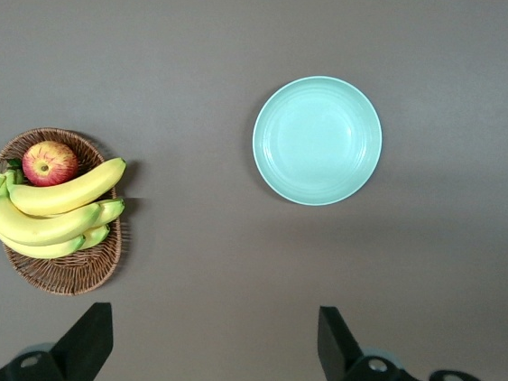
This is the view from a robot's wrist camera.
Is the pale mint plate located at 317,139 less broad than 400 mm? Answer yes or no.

Yes.

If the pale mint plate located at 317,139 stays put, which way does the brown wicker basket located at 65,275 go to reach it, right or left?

right

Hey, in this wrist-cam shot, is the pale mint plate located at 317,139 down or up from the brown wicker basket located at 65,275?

up

